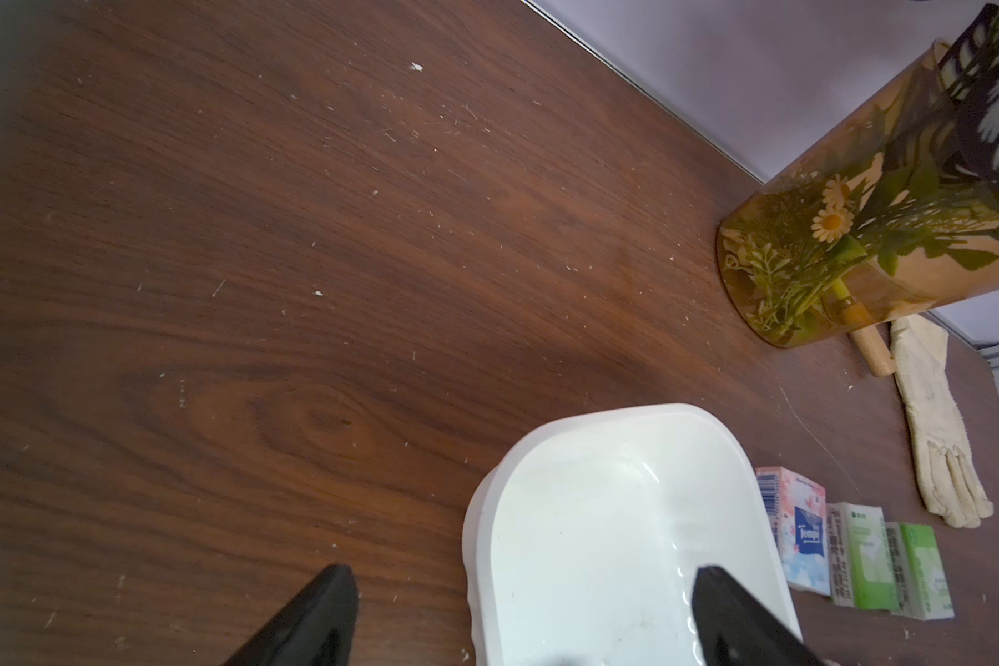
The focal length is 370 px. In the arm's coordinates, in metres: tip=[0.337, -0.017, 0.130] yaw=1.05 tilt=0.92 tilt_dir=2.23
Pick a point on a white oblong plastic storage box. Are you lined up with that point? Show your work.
White oblong plastic storage box: at (619, 500)
Spot straight below the gripper: (433, 544)
Offset right in the picture ≈ 0.115 m
Offset up in the picture ≈ 0.020 m
Picture right, in the arm's axes = (cos(yaw), sin(yaw)) = (cos(1.05), sin(1.05)) = (0.498, 0.867)
Picture up, in the arm's axes = (-sin(yaw), cos(yaw)) = (-0.867, 0.498)
Move = offset right × picture right + offset up × picture up = 0.115 × (0.498, 0.867) + 0.020 × (-0.867, 0.498) = (0.040, 0.110) m
Target = tip + move = (0.337, -0.017) + (0.040, 0.110) = (0.377, 0.093) m
Distance to move = √(0.040² + 0.110²) = 0.117 m
Lined up (within 0.02 m)? 0.117 ≥ 0.02, so no
